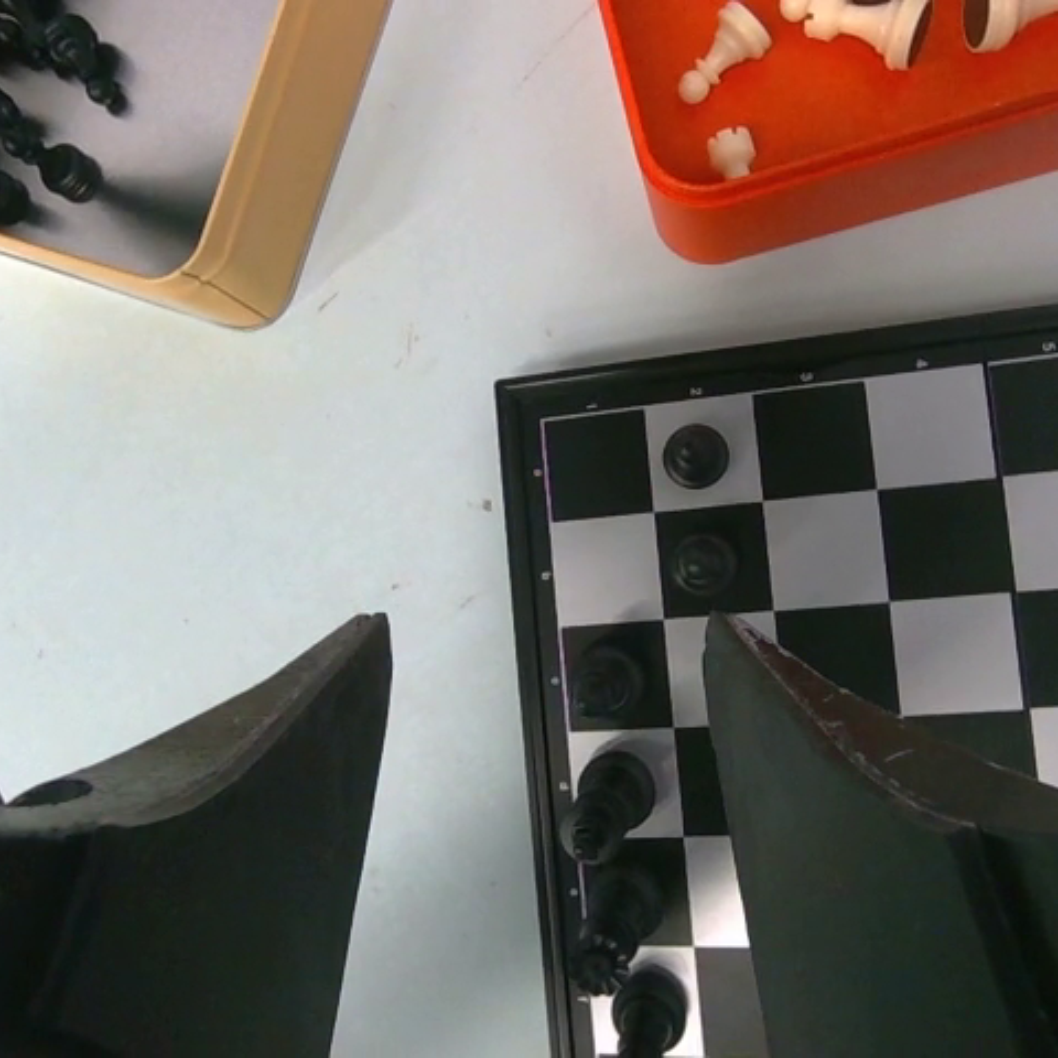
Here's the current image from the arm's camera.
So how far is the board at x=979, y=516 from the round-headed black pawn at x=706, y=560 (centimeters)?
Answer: Looks like 8.4 cm.
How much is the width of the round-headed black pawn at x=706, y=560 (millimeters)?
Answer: About 21 mm, judging by the image.
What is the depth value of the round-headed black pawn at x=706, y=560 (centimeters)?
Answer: It's 27.5 cm away.
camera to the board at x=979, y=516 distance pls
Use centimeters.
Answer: Looks like 26.3 cm.
